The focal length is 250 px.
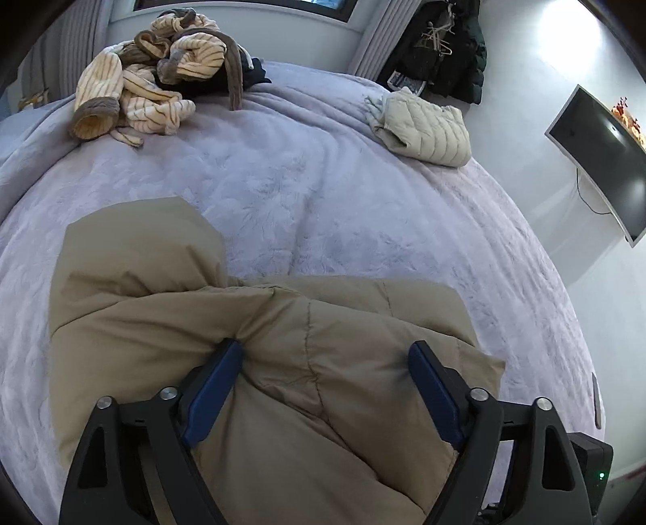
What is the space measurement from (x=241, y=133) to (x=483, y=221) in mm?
512

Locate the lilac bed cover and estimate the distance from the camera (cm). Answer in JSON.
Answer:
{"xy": [323, 194], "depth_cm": 32.6}

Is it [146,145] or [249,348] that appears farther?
[146,145]

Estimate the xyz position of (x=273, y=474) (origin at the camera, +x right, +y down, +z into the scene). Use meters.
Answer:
(-0.028, 0.107, 0.101)

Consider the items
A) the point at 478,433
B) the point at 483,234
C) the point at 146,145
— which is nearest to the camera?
the point at 478,433

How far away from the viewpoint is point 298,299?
14.0 cm

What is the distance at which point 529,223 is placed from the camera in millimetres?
1009

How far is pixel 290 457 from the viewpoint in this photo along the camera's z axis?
0.11m

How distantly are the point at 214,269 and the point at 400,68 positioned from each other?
1.62 m

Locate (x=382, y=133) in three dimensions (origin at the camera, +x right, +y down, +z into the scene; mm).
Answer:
(128, -315, 481)

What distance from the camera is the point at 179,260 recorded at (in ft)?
0.41

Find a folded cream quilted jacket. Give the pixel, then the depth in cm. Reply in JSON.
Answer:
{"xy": [424, 125], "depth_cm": 45.4}

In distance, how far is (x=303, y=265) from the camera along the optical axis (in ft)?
0.82

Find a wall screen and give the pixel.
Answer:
(602,158)

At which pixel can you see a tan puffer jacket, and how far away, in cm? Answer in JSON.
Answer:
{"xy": [283, 355], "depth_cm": 12.5}

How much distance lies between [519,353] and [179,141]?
627mm

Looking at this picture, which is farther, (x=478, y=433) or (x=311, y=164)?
(x=311, y=164)

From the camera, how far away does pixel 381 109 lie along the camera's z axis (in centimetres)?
50.1

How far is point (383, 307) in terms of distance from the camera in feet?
0.57

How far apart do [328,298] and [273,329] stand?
0.05 meters

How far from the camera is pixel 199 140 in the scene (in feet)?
1.07
